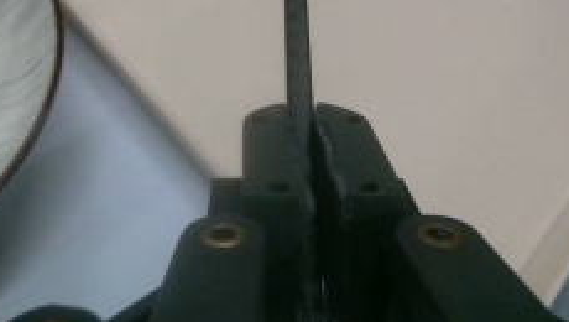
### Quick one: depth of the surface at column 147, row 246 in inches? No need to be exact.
7 inches

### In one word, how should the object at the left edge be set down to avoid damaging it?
Gently

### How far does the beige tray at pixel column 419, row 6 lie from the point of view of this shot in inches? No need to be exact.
11 inches

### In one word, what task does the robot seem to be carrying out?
Grasping

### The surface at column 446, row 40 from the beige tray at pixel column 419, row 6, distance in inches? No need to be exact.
1 inch

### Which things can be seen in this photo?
There is a black gripper, a thin dark stick, a broad beige surface, a pale blue-grey surface and part of a round dark-rimmed object.

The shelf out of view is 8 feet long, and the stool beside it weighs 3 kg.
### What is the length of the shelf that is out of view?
The shelf is 8 feet long.

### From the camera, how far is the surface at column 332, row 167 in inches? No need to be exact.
3 inches

